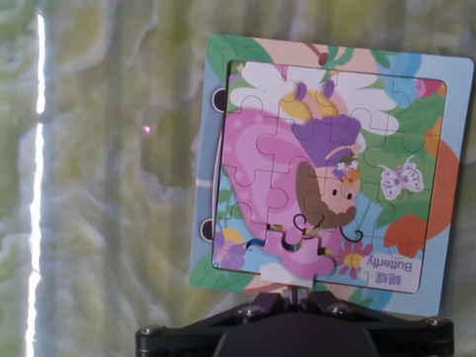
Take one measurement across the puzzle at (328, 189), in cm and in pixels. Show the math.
Real size ≈ 13.4 cm
Edges: (320, 281), (341, 49)
Size in the image = √((341 − 320)² + (281 − 49)²) = 233 px
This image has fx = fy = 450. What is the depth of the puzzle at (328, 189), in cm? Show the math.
Depth = focal length × real size ÷ size in the image = 450 × 13.4 ÷ 233 = 25.9 cm
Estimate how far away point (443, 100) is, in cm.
25.0
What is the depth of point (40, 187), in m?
0.272
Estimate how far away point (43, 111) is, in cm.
26.7
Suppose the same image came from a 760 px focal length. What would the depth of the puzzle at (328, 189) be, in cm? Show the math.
Depth = focal length × real size ÷ size in the image = 760 × 13.4 ÷ 233 = 43.7 cm
